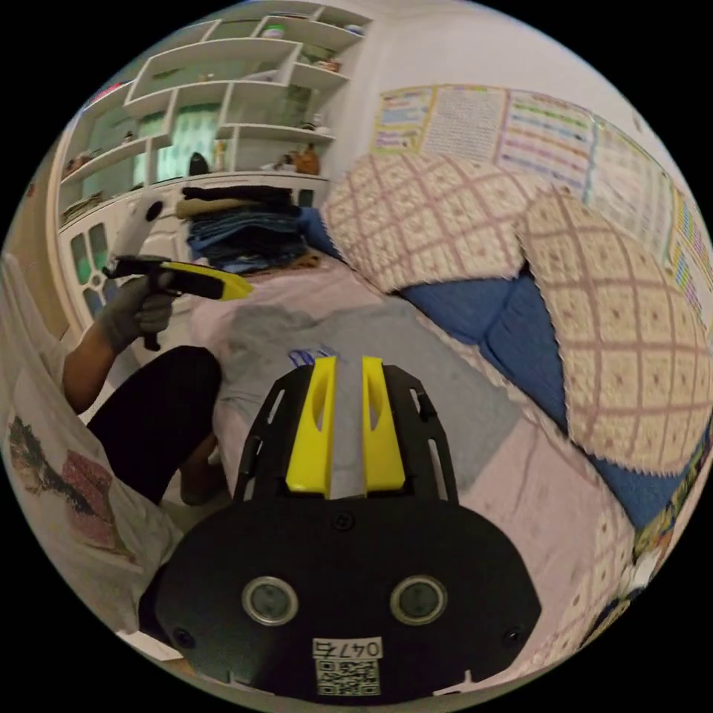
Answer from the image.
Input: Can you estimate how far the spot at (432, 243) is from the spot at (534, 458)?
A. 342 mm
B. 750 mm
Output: B
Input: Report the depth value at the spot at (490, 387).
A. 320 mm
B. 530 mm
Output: B
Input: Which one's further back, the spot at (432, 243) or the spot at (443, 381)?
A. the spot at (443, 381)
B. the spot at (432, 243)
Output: B
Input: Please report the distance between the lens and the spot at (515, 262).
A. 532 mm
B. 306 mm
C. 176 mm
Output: A
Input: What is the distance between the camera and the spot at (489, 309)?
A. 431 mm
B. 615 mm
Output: B
